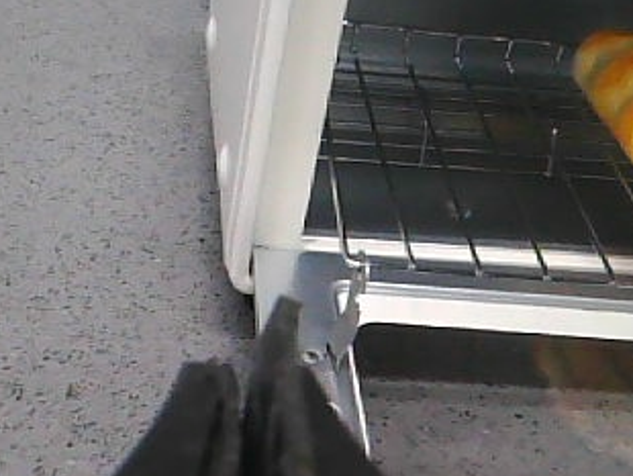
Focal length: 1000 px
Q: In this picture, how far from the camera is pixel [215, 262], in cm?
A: 43.4cm
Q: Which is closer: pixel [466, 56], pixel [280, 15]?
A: pixel [280, 15]
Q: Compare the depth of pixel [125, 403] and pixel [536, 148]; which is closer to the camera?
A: pixel [125, 403]
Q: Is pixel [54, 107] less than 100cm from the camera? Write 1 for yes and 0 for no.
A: 1
